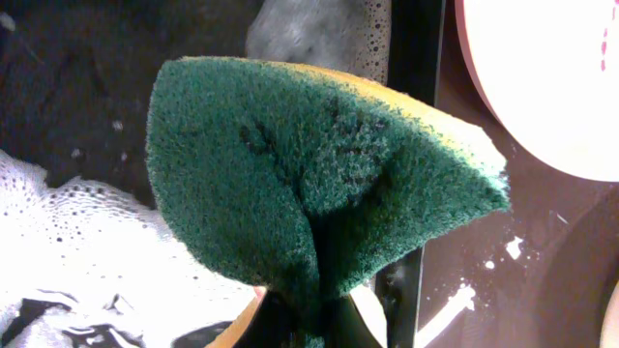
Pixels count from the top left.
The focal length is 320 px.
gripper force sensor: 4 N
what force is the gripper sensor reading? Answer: It's reading 4 N.
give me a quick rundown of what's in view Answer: The gripper is pinching a sponge with a dark green scouring side and a yellow side. On the left is a dark, wet area with white suds, and on the right is a brown surface with a white, plate-like object partly in frame.
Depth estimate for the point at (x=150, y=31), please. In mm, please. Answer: 121 mm
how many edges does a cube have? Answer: A cube has 12 edges.
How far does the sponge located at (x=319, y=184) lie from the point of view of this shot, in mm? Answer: 69 mm
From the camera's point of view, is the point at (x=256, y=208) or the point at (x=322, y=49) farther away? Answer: the point at (x=322, y=49)
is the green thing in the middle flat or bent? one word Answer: Bent
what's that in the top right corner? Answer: It's part of a round white object that looks like a plate.
